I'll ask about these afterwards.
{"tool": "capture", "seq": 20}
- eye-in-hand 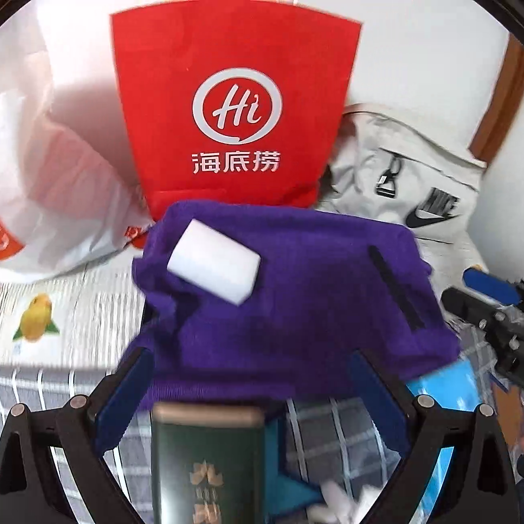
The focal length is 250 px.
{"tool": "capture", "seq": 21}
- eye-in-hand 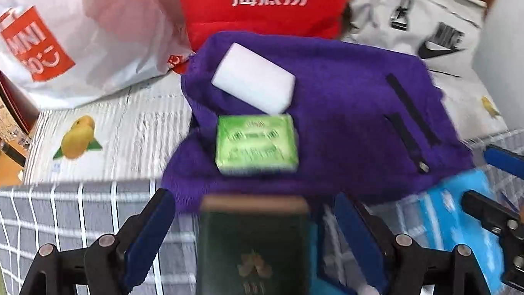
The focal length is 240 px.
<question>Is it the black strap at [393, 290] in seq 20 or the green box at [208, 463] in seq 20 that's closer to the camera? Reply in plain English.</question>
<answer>the green box</answer>
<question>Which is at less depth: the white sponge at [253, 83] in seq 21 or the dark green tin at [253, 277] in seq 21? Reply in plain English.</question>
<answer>Should be the dark green tin.</answer>
